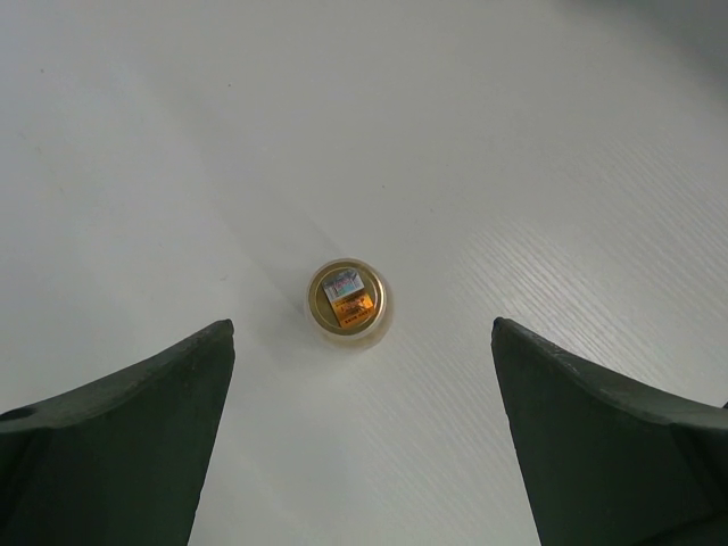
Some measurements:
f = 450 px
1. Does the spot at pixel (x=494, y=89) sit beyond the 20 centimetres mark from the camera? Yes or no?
yes
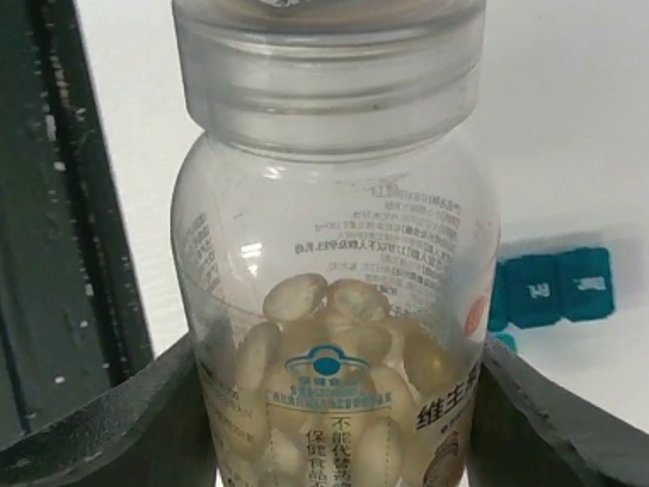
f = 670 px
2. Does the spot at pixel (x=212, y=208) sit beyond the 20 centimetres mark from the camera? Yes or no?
no
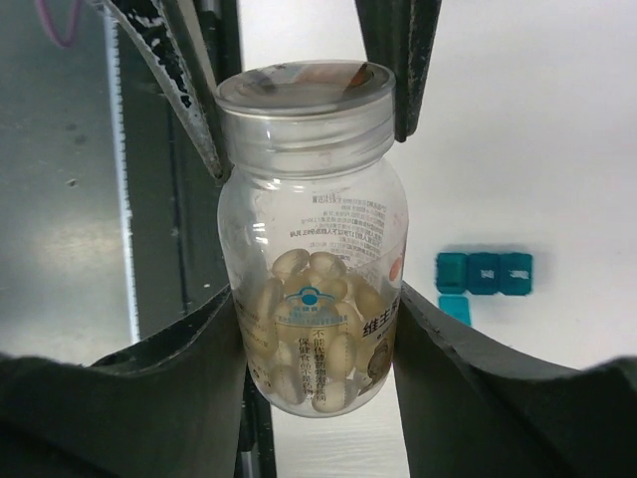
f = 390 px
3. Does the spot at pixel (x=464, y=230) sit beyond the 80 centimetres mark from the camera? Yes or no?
no
